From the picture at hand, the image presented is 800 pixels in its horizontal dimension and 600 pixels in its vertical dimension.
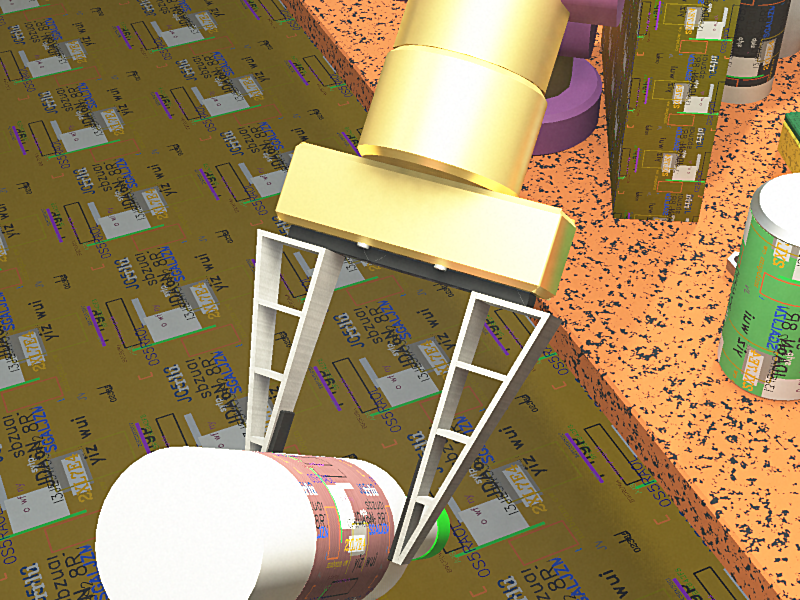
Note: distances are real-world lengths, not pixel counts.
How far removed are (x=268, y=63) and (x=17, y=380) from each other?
95.6 cm

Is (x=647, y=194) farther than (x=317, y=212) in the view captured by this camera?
Yes

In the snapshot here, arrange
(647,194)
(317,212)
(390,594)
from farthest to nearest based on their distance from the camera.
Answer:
(390,594) > (647,194) > (317,212)

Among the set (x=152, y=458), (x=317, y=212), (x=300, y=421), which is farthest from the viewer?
(x=300, y=421)

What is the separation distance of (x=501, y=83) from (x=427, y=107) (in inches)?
1.16

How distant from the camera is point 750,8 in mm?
940

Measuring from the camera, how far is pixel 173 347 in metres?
2.037

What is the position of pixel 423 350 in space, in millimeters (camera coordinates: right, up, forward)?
(37, -79, 2030)

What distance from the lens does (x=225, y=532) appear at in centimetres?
40.4

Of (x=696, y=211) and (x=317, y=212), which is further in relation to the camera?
(x=696, y=211)

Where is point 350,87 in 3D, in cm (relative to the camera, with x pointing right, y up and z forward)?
(-4.0, 17.3, 105.8)

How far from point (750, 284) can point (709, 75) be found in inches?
6.21

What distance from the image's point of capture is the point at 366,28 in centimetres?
107.8

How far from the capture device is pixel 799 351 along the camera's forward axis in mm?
729

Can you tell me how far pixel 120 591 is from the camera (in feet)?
1.358

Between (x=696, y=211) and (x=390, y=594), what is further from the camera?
(x=390, y=594)

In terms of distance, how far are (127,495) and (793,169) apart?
0.641 m

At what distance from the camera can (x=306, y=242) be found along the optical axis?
532mm

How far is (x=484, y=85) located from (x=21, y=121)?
216.6 cm

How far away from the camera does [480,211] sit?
49.9cm

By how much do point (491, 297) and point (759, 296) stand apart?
0.275m

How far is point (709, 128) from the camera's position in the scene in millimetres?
834

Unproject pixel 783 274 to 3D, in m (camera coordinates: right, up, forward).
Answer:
(0.205, 0.014, 0.698)
